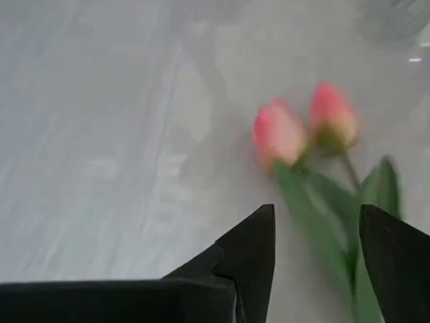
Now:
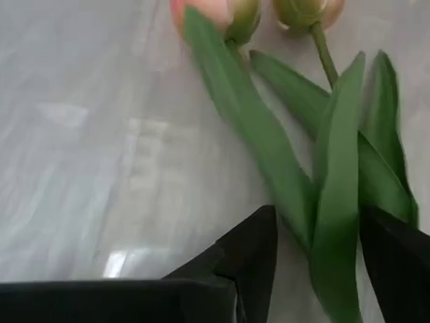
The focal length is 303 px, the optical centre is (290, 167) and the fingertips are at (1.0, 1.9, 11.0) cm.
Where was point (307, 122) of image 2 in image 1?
[342, 213]
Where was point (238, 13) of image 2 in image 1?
[300, 155]
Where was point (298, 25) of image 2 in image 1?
[331, 150]
